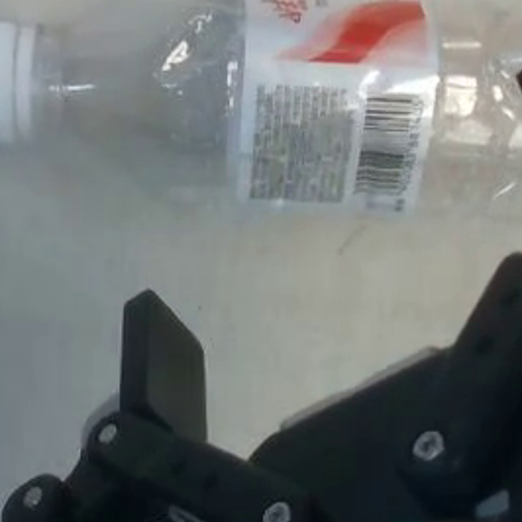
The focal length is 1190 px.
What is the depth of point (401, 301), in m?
0.407
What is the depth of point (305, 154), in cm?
30.6
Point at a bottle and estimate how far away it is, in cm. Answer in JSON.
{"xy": [258, 93], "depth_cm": 30.0}
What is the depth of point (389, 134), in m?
0.302
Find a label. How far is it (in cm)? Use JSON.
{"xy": [340, 79], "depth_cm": 29.8}
